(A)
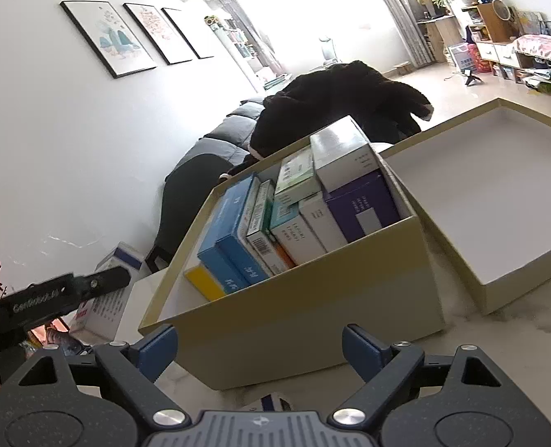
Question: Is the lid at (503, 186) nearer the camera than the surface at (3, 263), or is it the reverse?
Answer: That would be the lid at (503, 186).

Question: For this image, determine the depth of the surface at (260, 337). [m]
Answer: Its depth is about 0.227 meters.

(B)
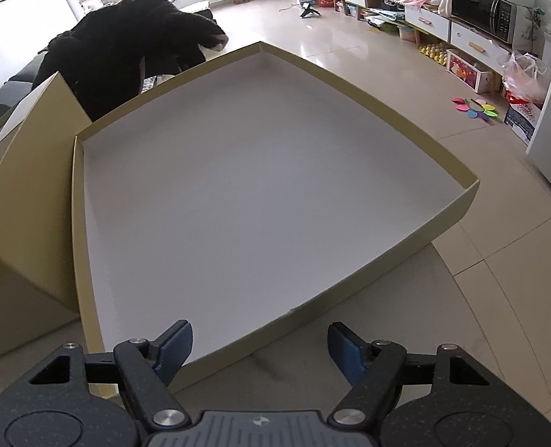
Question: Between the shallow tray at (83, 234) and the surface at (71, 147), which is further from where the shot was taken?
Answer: The surface at (71, 147) is farther.

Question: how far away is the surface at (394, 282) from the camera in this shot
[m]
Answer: I'd say 0.168 meters.

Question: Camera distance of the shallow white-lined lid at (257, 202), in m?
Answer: About 0.198 meters.

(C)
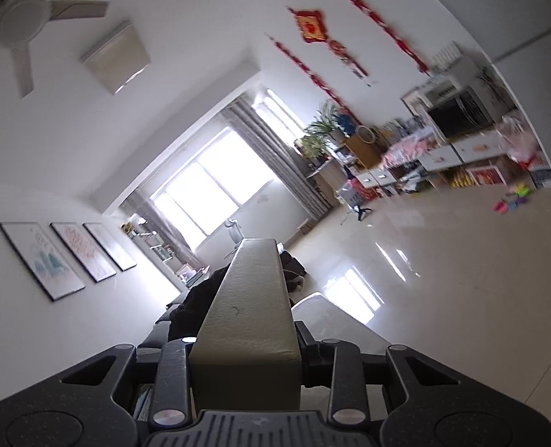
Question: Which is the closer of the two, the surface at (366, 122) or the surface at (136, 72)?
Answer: The surface at (136, 72) is closer.

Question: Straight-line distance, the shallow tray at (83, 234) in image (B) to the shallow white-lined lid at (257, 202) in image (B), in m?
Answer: Roughly 0.141 meters in a straight line.

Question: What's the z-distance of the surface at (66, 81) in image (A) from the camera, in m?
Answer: That's 1.067 meters.

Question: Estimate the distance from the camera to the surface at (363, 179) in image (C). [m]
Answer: Approximately 3.606 meters.

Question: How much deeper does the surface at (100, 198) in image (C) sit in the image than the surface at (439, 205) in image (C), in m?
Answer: The surface at (100, 198) in image (C) is farther by 1.527 meters.

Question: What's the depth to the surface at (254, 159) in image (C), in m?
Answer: I'd say 5.081 meters.

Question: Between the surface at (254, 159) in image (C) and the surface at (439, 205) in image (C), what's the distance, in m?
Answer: That's roughly 3.376 meters.

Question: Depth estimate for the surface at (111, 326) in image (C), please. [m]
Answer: I'd estimate 1.946 meters.

